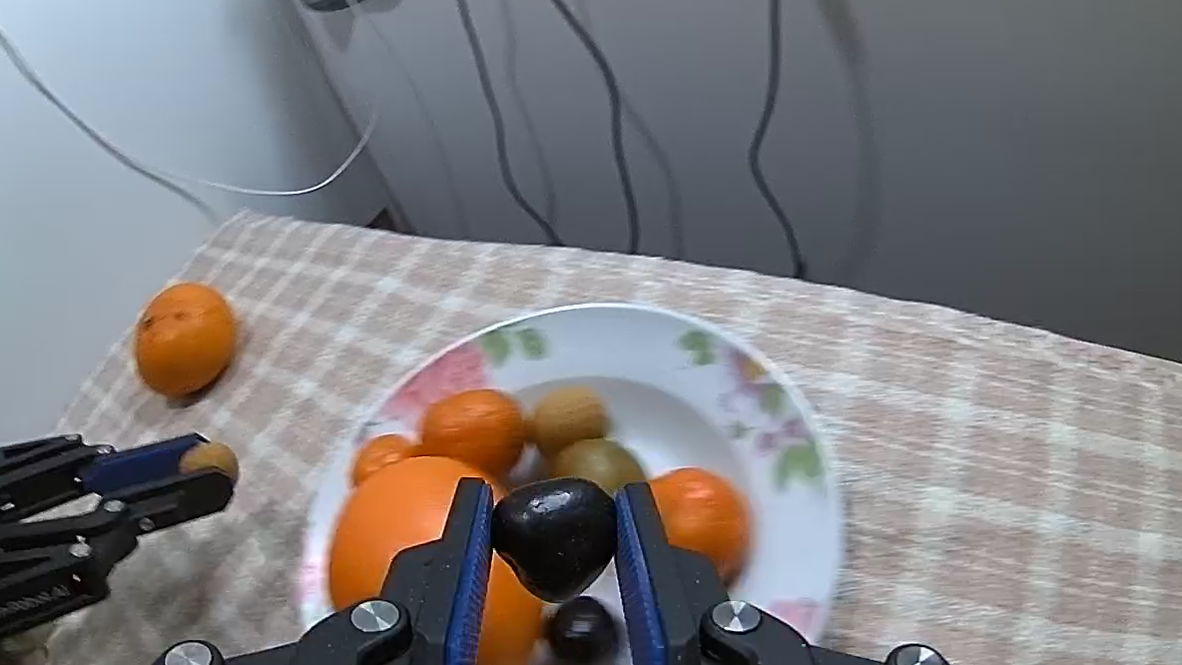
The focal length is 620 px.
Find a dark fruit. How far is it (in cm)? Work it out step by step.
Pixel: (555, 538)
Edges: (512, 569), (608, 494)
Span in pixels = √((608 − 512)² + (569 − 494)²) = 122 px
True span ≈ 2.4 cm
Distance from the camera = focal length × true span / span in pixels = 620 × 2.4 / 122 = 12.2 cm
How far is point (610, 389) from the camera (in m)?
0.23
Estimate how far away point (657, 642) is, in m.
0.07
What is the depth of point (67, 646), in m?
0.23
